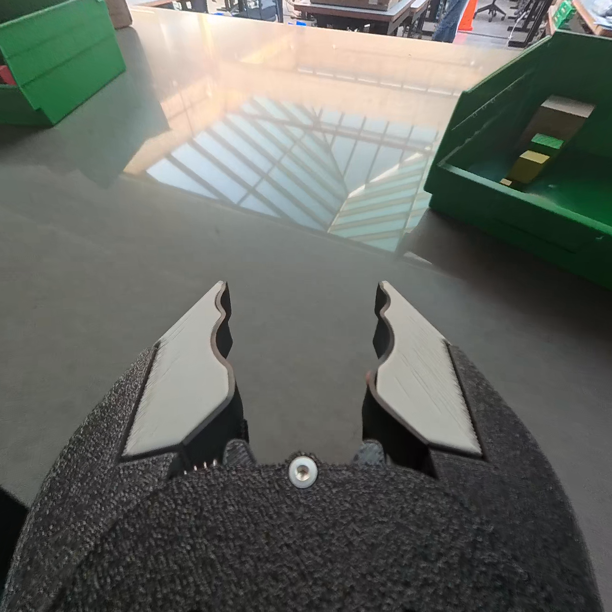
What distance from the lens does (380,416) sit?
2.77 inches

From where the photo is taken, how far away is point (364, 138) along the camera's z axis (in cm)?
37.5

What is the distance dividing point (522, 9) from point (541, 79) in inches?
252.97

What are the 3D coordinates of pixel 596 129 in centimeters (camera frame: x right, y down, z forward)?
(37.8, -23.0, 33.5)

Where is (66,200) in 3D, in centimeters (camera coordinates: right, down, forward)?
(-26.9, -11.9, 28.8)

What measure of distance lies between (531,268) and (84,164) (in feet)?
1.719

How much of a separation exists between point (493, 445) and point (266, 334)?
15.8cm

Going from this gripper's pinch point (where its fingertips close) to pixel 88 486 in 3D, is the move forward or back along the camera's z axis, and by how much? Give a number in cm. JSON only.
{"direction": "back", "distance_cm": 10.0}

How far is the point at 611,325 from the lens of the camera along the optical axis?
0.205m

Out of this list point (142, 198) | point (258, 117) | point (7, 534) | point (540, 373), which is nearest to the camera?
point (7, 534)

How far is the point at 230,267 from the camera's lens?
237 mm

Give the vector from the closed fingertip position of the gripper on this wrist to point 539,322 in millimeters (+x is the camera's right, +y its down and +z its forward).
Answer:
(188, 28, 54)

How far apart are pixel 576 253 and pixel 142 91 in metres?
0.670

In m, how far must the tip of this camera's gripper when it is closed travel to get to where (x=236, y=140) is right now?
0.326

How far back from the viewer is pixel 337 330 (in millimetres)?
201

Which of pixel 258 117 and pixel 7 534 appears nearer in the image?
pixel 7 534

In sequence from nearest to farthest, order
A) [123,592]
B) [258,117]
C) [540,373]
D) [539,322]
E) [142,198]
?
[123,592]
[540,373]
[539,322]
[142,198]
[258,117]

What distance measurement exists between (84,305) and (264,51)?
28.20 inches

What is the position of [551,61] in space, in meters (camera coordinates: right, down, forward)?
(0.308, -0.306, 0.322)

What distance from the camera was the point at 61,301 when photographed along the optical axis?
21.4 centimetres

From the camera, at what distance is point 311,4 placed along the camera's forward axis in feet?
6.213

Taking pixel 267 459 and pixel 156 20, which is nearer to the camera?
pixel 267 459

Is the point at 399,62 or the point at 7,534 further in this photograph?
the point at 399,62

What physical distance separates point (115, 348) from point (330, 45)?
32.82 inches

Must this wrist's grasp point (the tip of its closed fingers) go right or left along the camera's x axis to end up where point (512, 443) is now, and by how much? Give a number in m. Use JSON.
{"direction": "right", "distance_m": 0.049}

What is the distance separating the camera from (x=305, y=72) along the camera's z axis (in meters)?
0.526

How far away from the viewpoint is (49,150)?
34.8cm
